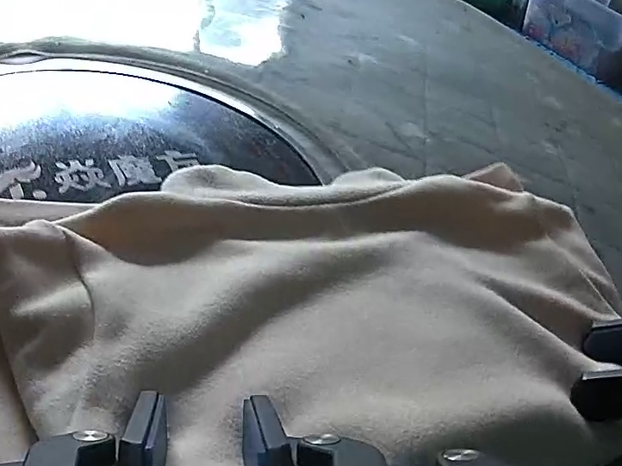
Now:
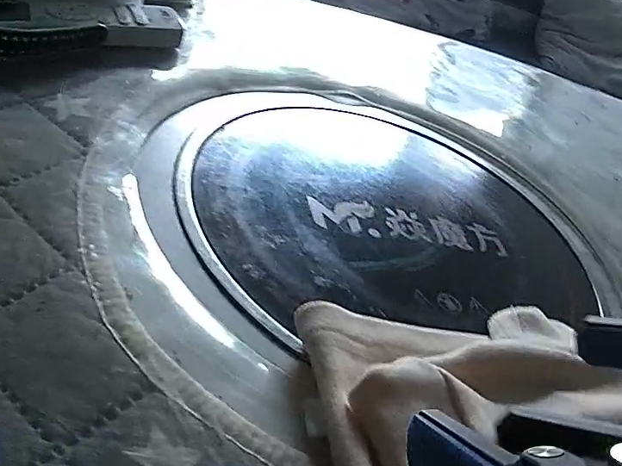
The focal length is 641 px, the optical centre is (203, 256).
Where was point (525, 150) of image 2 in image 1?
[236, 58]
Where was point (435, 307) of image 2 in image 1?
hidden
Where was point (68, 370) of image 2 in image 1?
out of view
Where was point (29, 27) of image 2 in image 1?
out of view
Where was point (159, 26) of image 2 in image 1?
out of view
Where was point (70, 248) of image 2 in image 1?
out of view
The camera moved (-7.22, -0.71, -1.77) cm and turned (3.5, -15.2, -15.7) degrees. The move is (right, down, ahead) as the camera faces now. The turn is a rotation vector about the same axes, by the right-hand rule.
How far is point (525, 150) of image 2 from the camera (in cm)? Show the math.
In image 1: (236, 58)
Lens distortion: too large to triangulate
Depth ~ 42.6 cm
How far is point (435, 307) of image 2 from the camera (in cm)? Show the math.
In image 1: hidden, so can't triangulate
Depth ~ 26.8 cm
